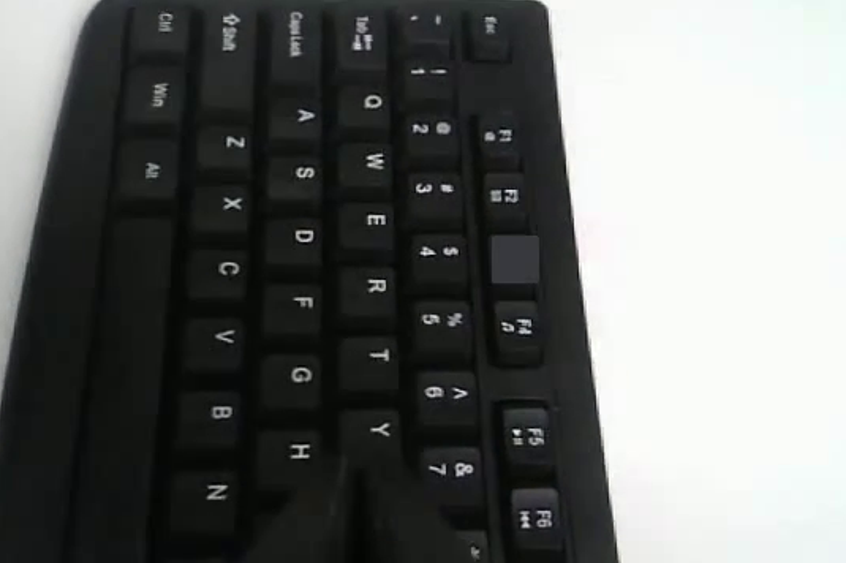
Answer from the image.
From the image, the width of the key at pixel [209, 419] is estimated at 14 mm.
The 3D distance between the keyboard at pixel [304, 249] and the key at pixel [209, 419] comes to 50 mm.
